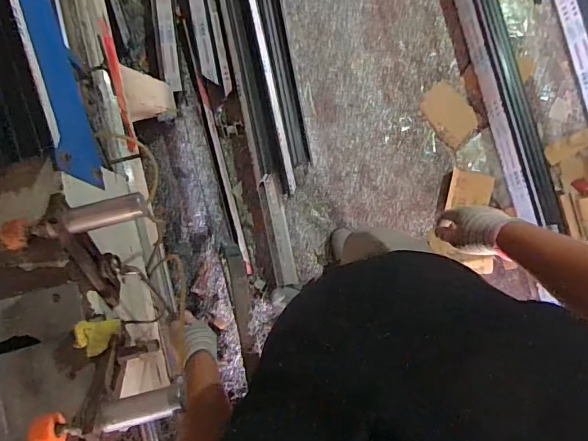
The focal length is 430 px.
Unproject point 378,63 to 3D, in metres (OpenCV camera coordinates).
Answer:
(0.308, -0.578, 1.630)

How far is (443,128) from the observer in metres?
1.608

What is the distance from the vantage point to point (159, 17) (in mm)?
1554

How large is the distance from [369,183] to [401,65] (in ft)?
1.505

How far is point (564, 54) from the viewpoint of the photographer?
1.638m

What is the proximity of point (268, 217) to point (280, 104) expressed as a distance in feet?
1.321

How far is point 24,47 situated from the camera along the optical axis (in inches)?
24.26

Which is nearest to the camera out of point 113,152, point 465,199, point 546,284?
point 546,284

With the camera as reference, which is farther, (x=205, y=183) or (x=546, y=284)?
(x=205, y=183)

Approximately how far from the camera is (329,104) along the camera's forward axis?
1.601 meters

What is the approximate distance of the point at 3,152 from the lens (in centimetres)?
59.1

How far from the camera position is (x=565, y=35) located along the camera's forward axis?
163.6 centimetres

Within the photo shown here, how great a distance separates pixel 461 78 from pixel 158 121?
1098 millimetres

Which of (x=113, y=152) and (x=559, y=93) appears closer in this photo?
(x=113, y=152)

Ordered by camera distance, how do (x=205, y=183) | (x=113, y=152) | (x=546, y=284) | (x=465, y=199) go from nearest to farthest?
(x=546, y=284)
(x=113, y=152)
(x=205, y=183)
(x=465, y=199)

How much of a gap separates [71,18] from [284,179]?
0.777m

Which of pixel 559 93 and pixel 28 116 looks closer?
pixel 28 116

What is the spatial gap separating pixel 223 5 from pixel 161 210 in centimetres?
76.7

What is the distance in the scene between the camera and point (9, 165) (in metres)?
0.596

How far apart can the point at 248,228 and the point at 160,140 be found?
1.430ft

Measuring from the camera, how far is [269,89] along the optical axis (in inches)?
59.98

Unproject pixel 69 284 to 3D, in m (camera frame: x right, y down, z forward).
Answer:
(-0.315, 0.090, 0.591)

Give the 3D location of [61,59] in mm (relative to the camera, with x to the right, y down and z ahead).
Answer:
(-400, -276, 736)
